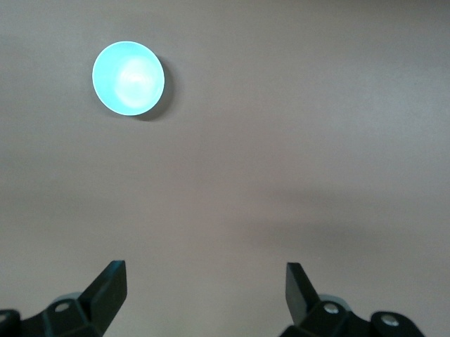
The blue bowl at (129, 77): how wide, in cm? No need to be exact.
12 cm wide.

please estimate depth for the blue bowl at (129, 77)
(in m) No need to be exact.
Looks like 0.49 m.

